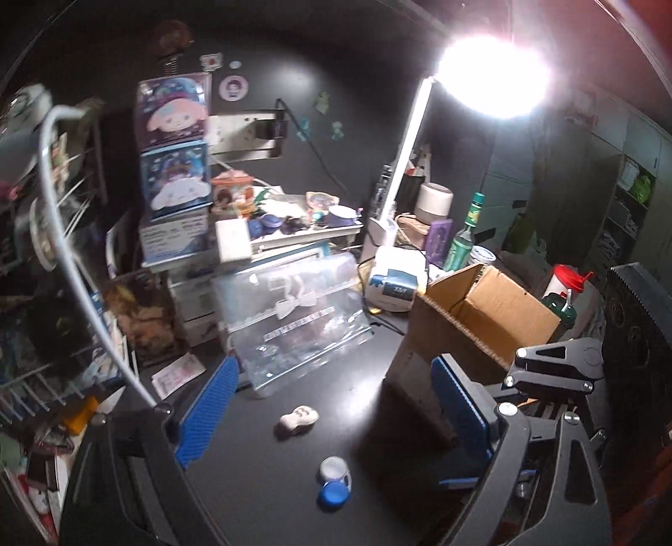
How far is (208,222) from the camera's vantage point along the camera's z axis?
30.6cm

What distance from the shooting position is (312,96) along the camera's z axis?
0.424 meters

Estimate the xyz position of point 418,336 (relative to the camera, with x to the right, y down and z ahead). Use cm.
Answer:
(9.7, 6.1, 28.4)

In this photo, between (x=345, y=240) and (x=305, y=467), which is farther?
(x=345, y=240)

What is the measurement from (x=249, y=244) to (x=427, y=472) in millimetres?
380

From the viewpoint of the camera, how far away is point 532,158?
1357 mm

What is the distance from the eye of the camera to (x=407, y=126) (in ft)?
1.320

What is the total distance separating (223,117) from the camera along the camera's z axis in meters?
0.367

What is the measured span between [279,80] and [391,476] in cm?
66.5

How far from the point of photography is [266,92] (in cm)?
37.7

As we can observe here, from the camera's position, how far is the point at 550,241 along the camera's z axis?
1.870 meters

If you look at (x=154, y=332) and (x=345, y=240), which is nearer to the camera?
(x=154, y=332)

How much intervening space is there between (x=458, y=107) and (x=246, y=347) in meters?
0.733

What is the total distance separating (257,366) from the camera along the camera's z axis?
330 millimetres

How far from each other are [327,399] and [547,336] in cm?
34.2

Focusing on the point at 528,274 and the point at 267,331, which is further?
the point at 528,274

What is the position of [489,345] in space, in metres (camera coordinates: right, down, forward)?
(0.247, 0.099, 0.350)

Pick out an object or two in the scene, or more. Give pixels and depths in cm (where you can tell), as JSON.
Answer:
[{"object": "box", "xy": [510, 309], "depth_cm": 32.6}, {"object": "dark tabletop", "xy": [261, 462], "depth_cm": 25.0}, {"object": "clear plastic pouch", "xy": [294, 324]}]
